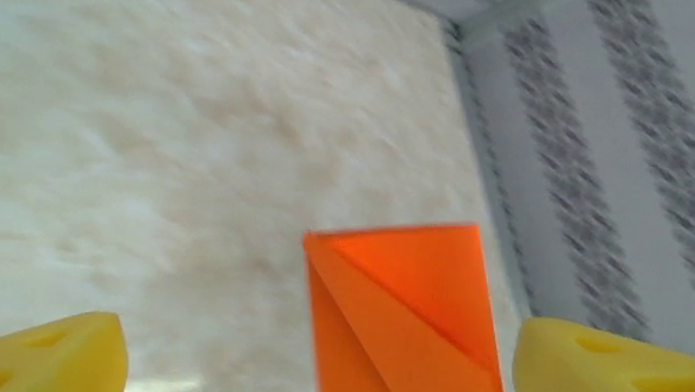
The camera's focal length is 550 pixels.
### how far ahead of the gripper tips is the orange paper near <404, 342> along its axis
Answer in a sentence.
The forward distance from the fingertips along the tool axis to the orange paper near <404, 342> is 10.2 cm.

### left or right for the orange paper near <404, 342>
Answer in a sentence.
The side of the gripper that the orange paper near <404, 342> is on is the right.

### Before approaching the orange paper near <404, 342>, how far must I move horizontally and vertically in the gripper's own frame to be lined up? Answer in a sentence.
Aligning the claw with the orange paper near <404, 342> in the end effector's frame takes 3.5 cm to the right and 10.6 cm down.

